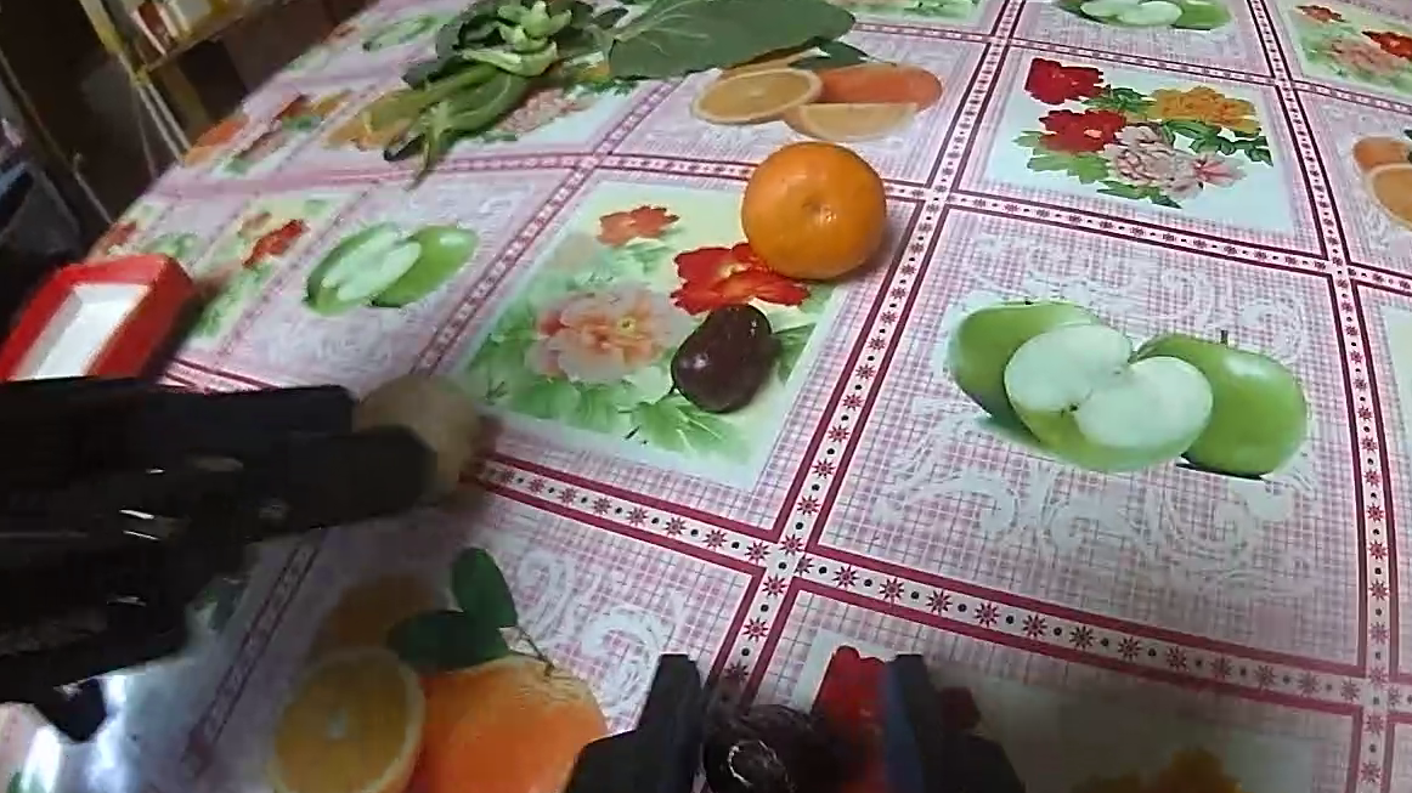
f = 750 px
1. I need the width of the orange at (814, 228).
Measured across, the orange at (814, 228) comes to 3.6 cm.
2. Given the orange at (814, 228) and the dark date at (771, 760), return the one closer to the camera.
Out of the orange at (814, 228) and the dark date at (771, 760), closest to the camera is the dark date.
